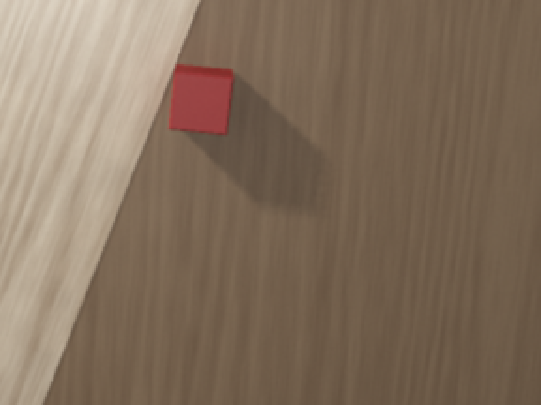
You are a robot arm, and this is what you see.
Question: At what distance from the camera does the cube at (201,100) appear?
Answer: 39.4 centimetres

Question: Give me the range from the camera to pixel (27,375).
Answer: 44.5 centimetres

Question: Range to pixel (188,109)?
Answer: 39.5 centimetres

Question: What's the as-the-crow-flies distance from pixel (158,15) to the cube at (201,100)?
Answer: 4.3 centimetres

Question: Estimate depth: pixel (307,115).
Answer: 42.3 centimetres

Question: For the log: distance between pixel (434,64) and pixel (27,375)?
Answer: 22.0 centimetres

